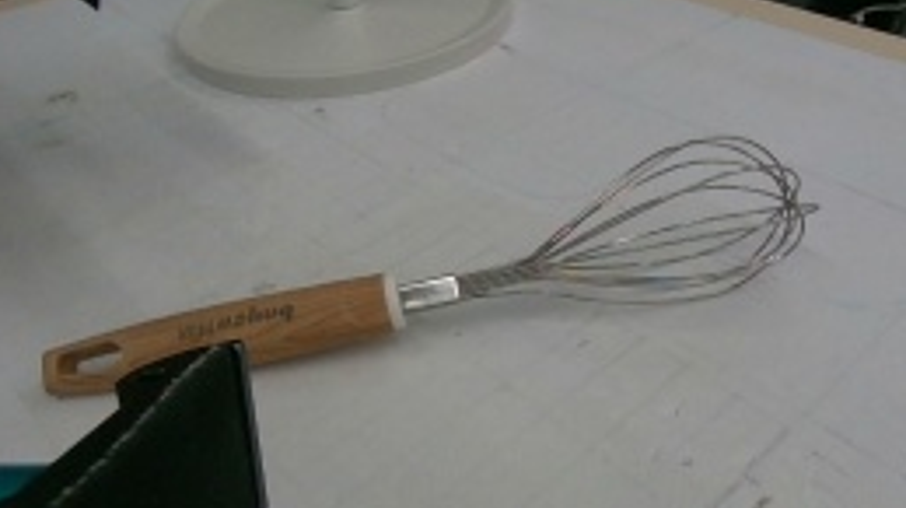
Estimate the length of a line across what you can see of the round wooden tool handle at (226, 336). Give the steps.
Actual size ≈ 12.2 cm
Edge pixels: (45, 373), (398, 302)
Apparent size = √((398 − 45)² + (373 − 302)²) = 360 px
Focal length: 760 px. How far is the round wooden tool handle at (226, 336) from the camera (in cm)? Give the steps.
Distance = focal length × actual size ÷ apparent size = 760 × 12.2 ÷ 360 = 25.8 cm
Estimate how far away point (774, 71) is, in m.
0.411
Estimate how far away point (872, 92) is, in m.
0.388
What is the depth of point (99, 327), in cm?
28.5
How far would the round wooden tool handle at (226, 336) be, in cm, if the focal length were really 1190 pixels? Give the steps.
Distance = focal length × actual size ÷ apparent size = 1190 × 12.2 ÷ 360 = 40.3 cm
